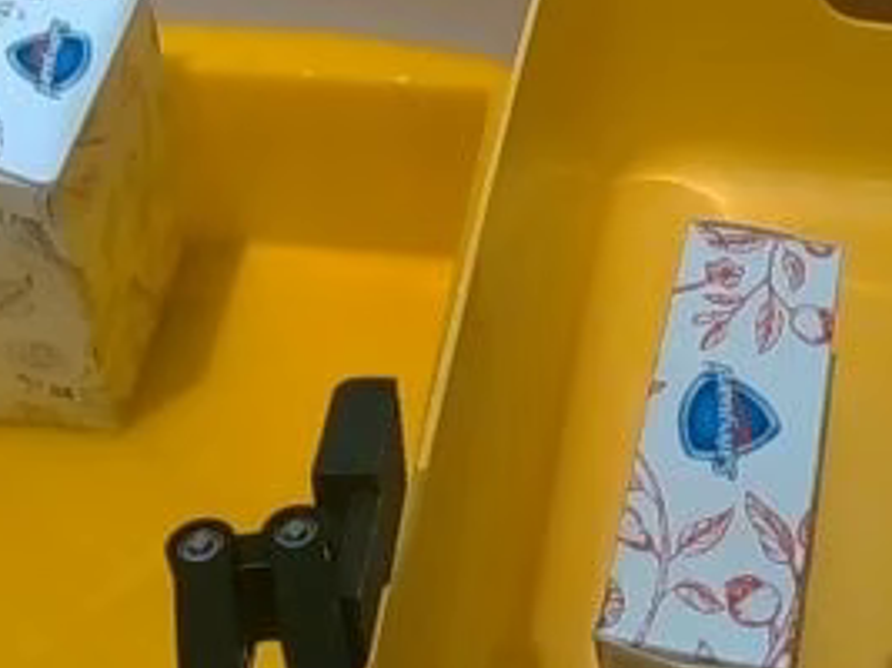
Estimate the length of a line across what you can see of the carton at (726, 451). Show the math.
Actual size: about 3.5 cm
Opposite edges: (639, 436), (820, 468)
Apparent size = sqrt((820 - 639)^2 + (468 - 436)^2) = 184 px
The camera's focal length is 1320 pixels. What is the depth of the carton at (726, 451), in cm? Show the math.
Distance from the camera = focal length * actual size / apparent size = 1320 * 3.5 / 184 = 25.1 cm
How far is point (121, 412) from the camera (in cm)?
32.2
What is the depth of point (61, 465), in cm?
31.6
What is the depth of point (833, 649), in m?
0.299
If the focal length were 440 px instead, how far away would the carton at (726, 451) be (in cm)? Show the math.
Distance from the camera = focal length * actual size / apparent size = 440 * 3.5 / 184 = 8.4 cm
